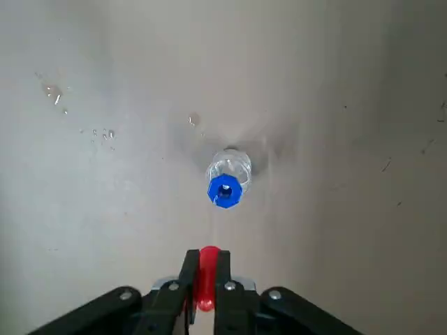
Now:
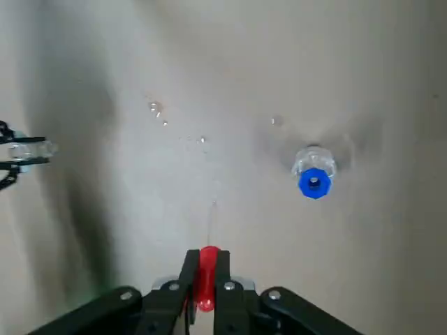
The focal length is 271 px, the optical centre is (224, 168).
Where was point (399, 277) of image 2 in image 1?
[308, 281]
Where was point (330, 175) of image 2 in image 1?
[242, 183]
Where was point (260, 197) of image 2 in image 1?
[175, 202]
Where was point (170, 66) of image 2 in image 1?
[70, 44]
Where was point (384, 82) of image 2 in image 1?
[301, 87]
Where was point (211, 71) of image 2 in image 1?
[121, 56]
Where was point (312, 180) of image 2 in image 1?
[224, 187]
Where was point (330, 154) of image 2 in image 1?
[246, 159]
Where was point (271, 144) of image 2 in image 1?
[187, 145]
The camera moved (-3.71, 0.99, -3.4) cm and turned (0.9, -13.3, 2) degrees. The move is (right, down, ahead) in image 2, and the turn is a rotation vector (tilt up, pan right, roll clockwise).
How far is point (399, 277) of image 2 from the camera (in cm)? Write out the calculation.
Match in image 1: (308, 281)
Lens distortion: small
Corrected for the turn = (308, 281) rotated by (-0.9, 13.3, -2) degrees = (389, 294)
Parallax in y = 294 − 277 = 17 px
Pixels from centre = 294 − 168 = 126 px
Depth = (focal length × move down − pixels from centre × move ahead) / parallax = (271 × 0.99 − 126 × (-3.4)) / 17 = (268.29 − (-428.4)) / 17 = 696.69 / 17 = 41.0 cm
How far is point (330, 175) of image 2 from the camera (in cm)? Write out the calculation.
Match in image 1: (242, 183)
Lens distortion: small
Corrected for the turn = (242, 183) rotated by (-0.9, 13.3, -2) degrees = (308, 186)
Parallax in x = 308 − 330 = -22 px
Pixels from centre = 308 − 224 = 84 px
Depth = (focal length × move right − pixels from centre × move ahead) / parallax = (271 × (-3.71) − 84 × (-3.4)) / (-22) = (-1005.41 − (-285.6)) / (-22) = -719.81 / (-22) = 32.7 cm
